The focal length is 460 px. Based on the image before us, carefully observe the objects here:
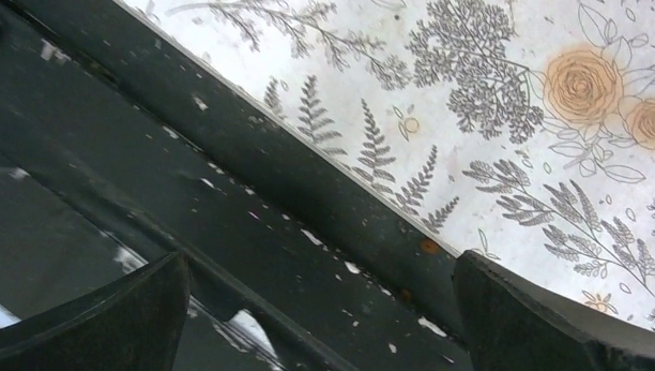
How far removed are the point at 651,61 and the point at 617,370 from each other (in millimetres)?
233

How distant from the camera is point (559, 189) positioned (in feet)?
0.764

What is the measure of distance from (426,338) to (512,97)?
12.9cm

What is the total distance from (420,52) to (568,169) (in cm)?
9.6

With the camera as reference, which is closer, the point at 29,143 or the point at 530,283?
the point at 530,283

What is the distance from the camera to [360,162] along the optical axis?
235mm

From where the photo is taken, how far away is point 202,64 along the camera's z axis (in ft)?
0.803

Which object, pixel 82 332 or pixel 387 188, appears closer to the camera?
pixel 82 332

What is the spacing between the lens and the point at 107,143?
9.21 inches

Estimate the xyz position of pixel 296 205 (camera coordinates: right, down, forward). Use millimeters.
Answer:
(-16, 10, 235)

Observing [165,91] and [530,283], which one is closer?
[530,283]

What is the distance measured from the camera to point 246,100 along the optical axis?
24.4 centimetres

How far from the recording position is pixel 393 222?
236 mm

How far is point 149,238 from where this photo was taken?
8.96 inches

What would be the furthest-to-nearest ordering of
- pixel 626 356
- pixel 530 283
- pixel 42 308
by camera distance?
pixel 42 308
pixel 530 283
pixel 626 356

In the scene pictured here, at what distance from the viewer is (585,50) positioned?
24.2 cm

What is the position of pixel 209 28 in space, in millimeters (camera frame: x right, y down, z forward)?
(-62, -81, 244)

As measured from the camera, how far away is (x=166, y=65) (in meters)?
0.247

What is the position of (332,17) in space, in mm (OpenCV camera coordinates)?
(2, -87, 244)

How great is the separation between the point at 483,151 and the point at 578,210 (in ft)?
0.183

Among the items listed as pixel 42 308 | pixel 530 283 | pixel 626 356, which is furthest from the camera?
pixel 42 308

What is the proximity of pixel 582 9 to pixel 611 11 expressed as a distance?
0.050 feet

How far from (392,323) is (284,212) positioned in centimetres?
7.6
